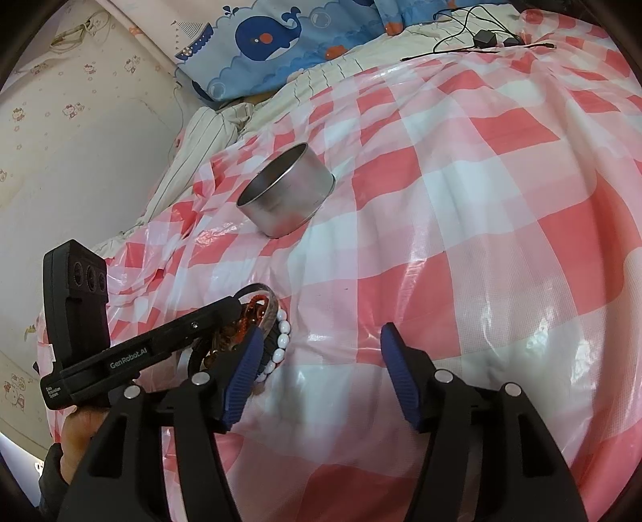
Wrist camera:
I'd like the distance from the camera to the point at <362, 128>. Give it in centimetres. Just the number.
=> 26.3
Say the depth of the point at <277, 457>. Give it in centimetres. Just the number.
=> 9.9
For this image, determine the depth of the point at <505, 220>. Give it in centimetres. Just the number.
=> 9.5
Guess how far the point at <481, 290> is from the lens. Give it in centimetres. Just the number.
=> 9.0
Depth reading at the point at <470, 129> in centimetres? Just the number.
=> 13.5
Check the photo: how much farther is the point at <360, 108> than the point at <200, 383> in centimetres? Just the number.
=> 23.3
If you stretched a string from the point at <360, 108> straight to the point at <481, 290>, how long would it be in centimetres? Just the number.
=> 32.3
